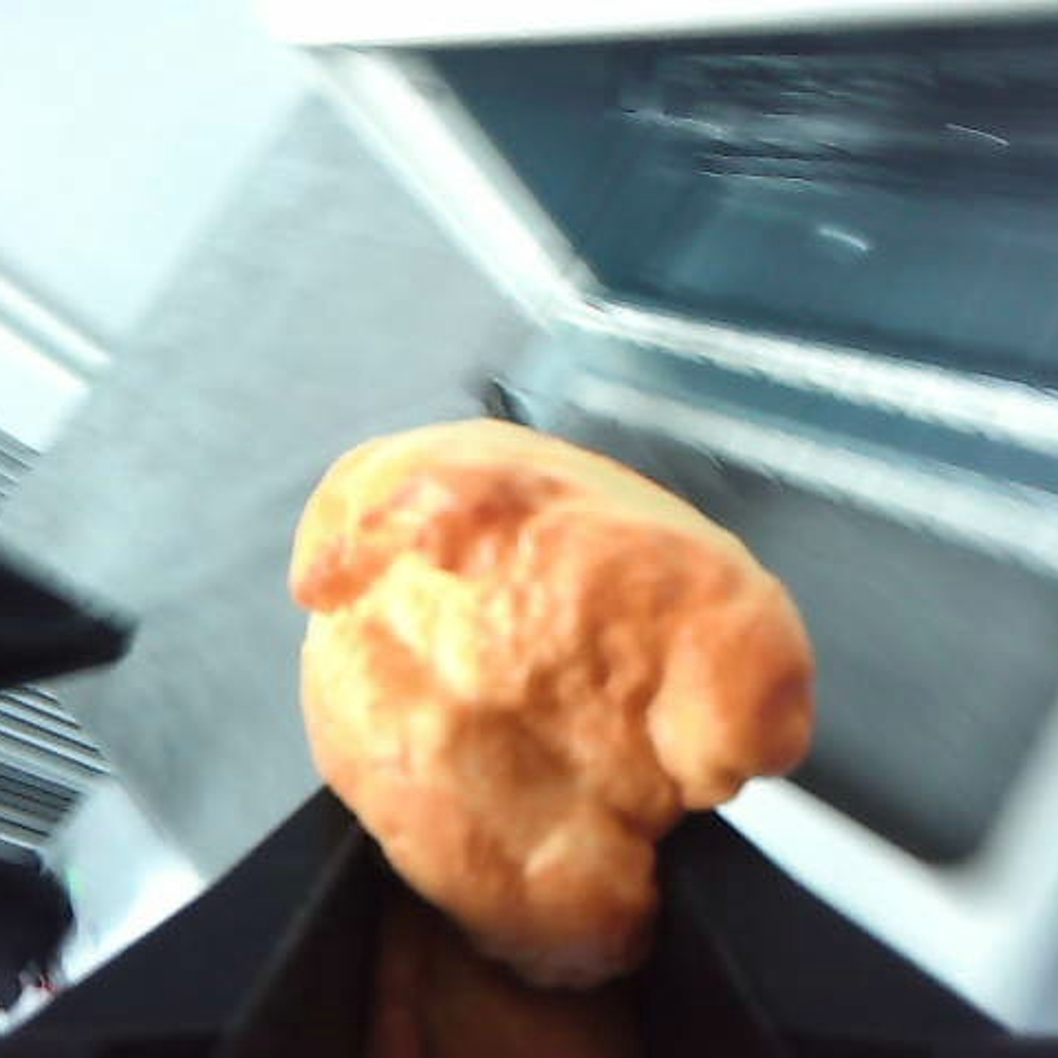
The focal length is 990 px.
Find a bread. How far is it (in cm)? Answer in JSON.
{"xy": [552, 662], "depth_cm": 8.5}
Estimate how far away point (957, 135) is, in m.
0.375
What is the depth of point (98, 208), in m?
1.276
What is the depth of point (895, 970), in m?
0.072
